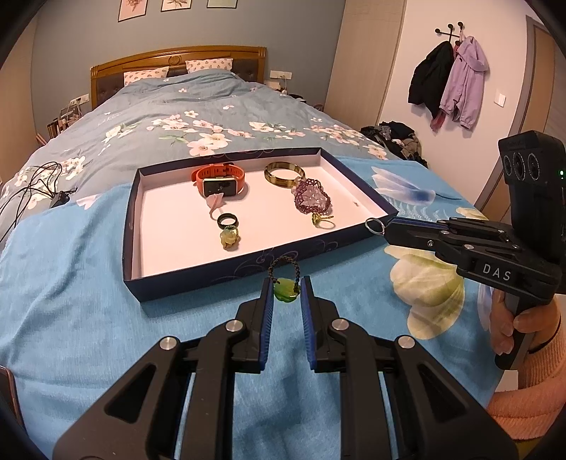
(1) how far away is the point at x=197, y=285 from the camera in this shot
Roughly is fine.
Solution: 0.17 metres.
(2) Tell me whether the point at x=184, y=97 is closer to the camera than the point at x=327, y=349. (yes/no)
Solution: No.
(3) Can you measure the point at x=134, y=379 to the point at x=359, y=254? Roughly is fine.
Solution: 0.23 metres.
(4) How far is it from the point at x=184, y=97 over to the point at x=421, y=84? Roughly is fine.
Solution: 1.65 metres.
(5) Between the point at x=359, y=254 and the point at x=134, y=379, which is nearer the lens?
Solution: The point at x=134, y=379.
